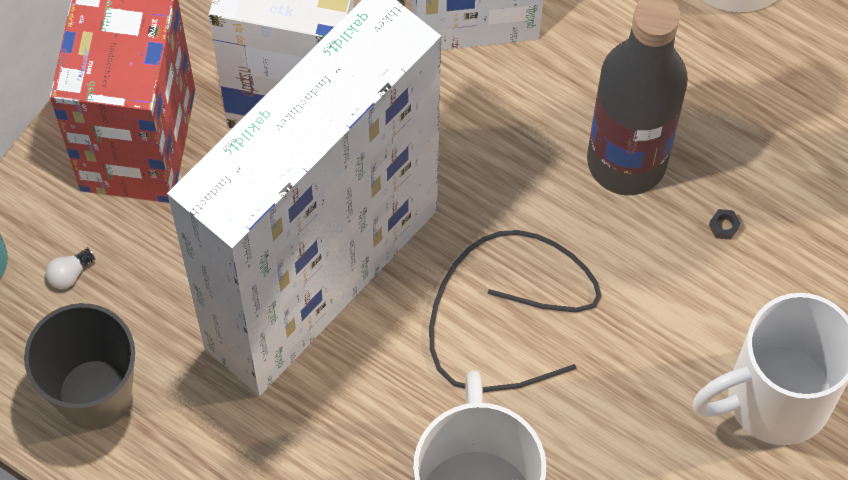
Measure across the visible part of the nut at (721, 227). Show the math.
Real size ~ 2.4 cm
Edge pixels: (715, 237), (733, 211)
Size in the image = sqrt((733 - 715)**2 + (237 - 211)**2) = 32 px
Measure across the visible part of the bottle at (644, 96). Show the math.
Real size ~ 5.8 cm
Edge pixels: (598, 88), (682, 104)
Size in the image = sqrt((682 - 598)**2 + (104 - 88)**2) = 86 px
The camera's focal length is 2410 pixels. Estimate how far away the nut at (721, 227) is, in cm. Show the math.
Depth = focal length * real size / size in the image = 2410 * 2.4 / 32 = 180.8 cm
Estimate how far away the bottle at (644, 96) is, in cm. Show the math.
Depth = focal length * real size / size in the image = 2410 * 5.8 / 86 = 162.5 cm
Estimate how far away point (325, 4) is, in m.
1.62
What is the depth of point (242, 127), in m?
1.48
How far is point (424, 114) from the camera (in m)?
1.58
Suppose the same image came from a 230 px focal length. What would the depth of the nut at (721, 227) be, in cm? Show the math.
Depth = focal length * real size / size in the image = 230 * 2.4 / 32 = 17.2 cm
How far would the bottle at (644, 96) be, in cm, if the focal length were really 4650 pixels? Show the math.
Depth = focal length * real size / size in the image = 4650 * 5.8 / 86 = 313.6 cm
